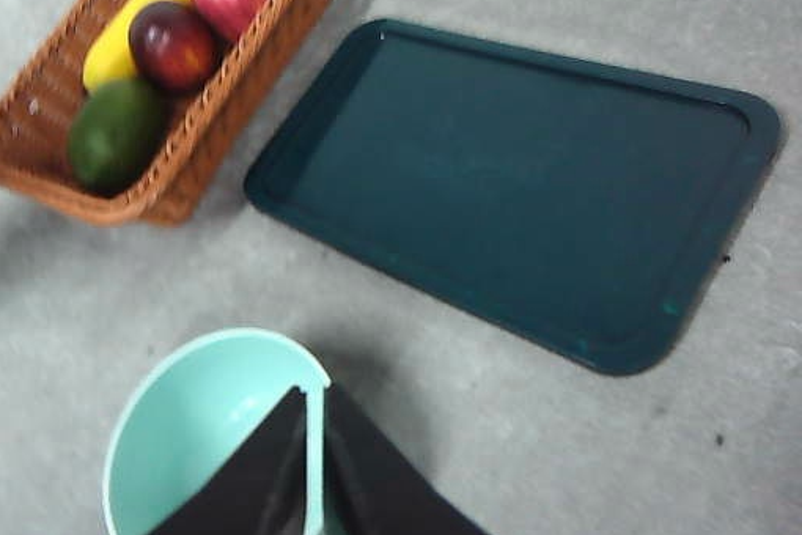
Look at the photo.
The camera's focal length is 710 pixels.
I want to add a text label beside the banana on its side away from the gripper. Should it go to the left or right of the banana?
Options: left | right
left
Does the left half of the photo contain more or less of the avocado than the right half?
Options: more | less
more
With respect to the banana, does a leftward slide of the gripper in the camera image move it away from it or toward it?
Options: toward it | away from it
toward it
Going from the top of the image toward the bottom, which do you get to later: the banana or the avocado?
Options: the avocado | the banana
the avocado
